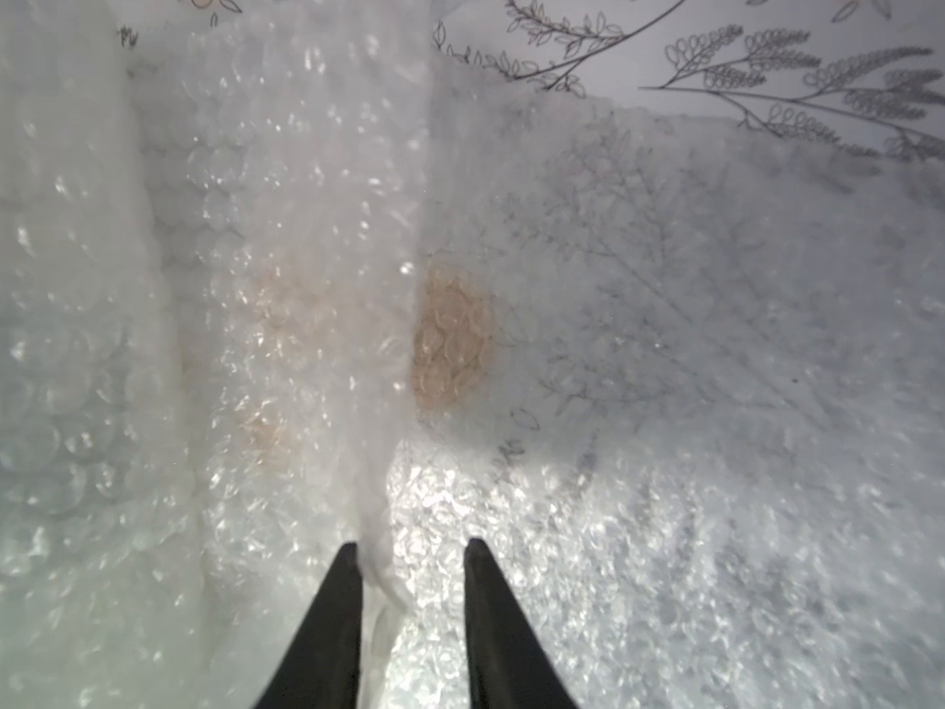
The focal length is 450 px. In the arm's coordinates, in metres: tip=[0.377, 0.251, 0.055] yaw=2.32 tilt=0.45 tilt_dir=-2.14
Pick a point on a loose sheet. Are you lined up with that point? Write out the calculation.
Loose sheet: pixel (664, 392)
Going straight down, the gripper lands at: (425, 488)
Gap right in the picture ≈ 0.065 m
Gap up in the picture ≈ 0.029 m
Picture right, in the arm's axes = (cos(yaw), sin(yaw)) = (cos(2.32), sin(2.32)) = (-0.681, 0.732)
Picture up, in the arm's axes = (-sin(yaw), cos(yaw)) = (-0.732, -0.681)
Move = gap right × picture right + gap up × picture up = 0.065 × (-0.681, 0.732) + 0.029 × (-0.732, -0.681) = (-0.065, 0.028) m
Target = tip + move = (0.377, 0.251) + (-0.065, 0.028) = (0.312, 0.279) m
Length of the move = √((-0.065)² + 0.028²) = 0.071 m
Lined up (within 0.02 m)? 0.071 ≥ 0.02, so no
